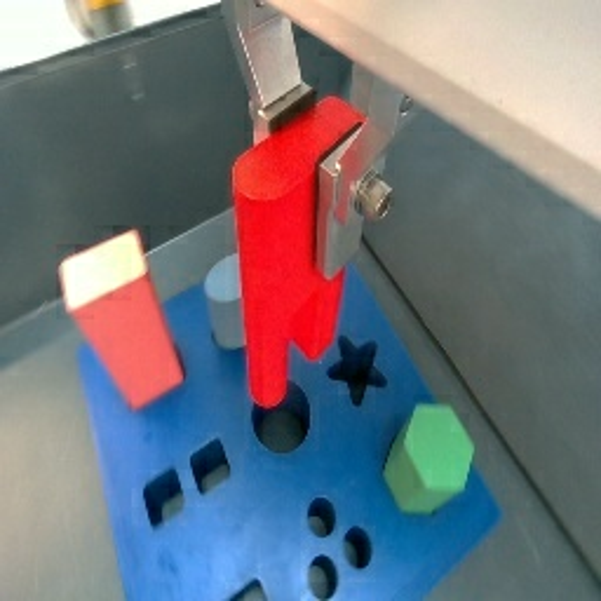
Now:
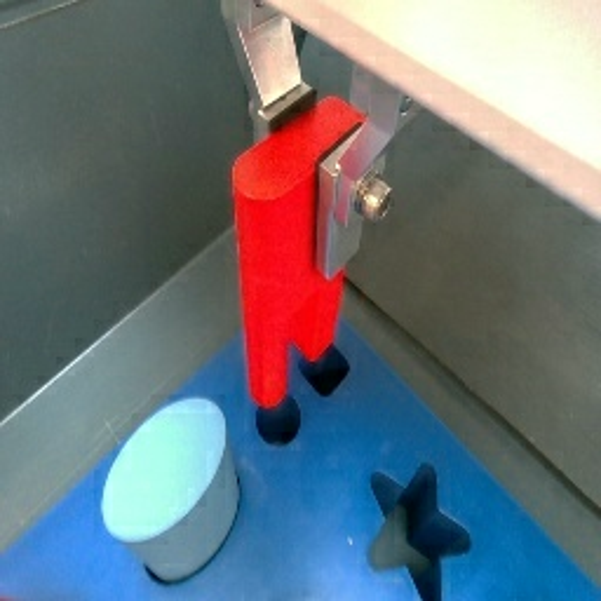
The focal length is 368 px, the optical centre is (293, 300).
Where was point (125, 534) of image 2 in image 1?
[214, 297]
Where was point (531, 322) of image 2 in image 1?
[472, 290]
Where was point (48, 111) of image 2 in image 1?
[189, 80]
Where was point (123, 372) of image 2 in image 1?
[205, 251]
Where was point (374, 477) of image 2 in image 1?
[341, 339]
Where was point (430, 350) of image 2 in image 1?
[406, 295]
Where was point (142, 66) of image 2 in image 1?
hidden
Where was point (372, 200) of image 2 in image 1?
moved
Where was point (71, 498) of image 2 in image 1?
[179, 297]
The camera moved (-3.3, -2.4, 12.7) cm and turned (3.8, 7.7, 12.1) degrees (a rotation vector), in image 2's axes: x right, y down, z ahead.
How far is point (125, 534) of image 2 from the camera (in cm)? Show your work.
Match in image 1: (214, 297)
Lens distortion: small, but non-square pixels can throw off triangulation
Depth by eye: about 11.0 cm
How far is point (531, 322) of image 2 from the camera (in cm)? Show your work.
Match in image 1: (472, 290)
Lens distortion: small
Corrected for the turn = (472, 290) rotated by (-3.8, -7.7, -12.1) degrees = (411, 284)
Parallax in x = 411 - 531 = -120 px
Pixels from centre = 411 - 293 = 118 px
Depth = (focal length * move right - pixels from centre * move ahead) / parallax = (368 * (-3.3) - 118 * 12.7) / (-120) = (-1214.4 - 1498.6) / (-120) = -2713 / (-120) = 22.6 cm
